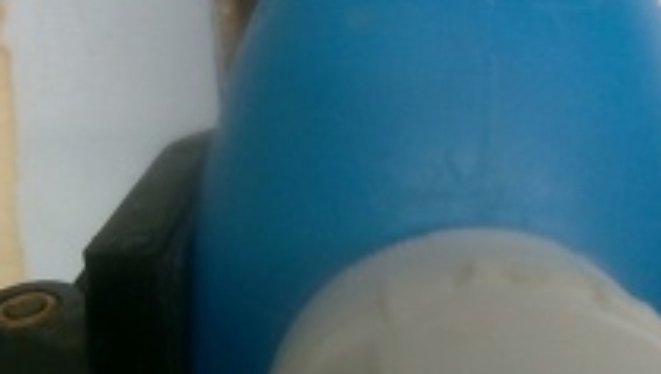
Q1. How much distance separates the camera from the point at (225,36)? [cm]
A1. 16.6 cm

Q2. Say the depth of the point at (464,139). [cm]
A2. 6.6 cm

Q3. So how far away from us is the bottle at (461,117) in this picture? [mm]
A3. 66 mm

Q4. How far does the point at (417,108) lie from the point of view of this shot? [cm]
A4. 6.7 cm

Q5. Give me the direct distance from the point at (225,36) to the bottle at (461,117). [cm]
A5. 11.1 cm

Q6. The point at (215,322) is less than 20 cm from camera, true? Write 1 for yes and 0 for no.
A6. 1

